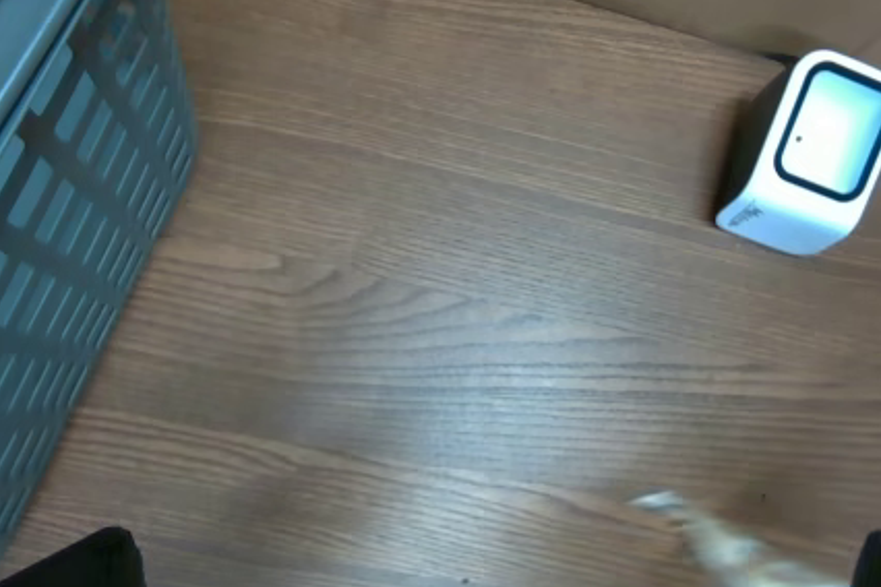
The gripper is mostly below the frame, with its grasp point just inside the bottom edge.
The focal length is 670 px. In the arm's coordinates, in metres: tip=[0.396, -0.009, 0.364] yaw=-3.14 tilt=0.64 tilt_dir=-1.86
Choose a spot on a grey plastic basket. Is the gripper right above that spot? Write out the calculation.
Grey plastic basket: pixel (9, 120)
Going straight down, the gripper lands at: (368, 462)
Error right in the image ≈ -0.118 m
Error up in the image ≈ 0.106 m
Image right, in the arm's axes = (cos(yaw), sin(yaw)) = (cos(-3.14), sin(-3.14)) = (-1.000, -0.002)
Image up, in the arm's axes = (-sin(yaw), cos(yaw)) = (0.002, -1.000)
Move = error right × image right + error up × image up = -0.118 × (-1.000, -0.002) + 0.106 × (0.002, -1.000) = (0.118, -0.106) m
New position = tip + move = (0.396, -0.009) + (0.118, -0.106) = (0.514, -0.115) m
Distance to move = √(0.118² + (-0.106)²) = 0.159 m
Lined up (within 0.02 m)? 0.159 ≥ 0.02, so no
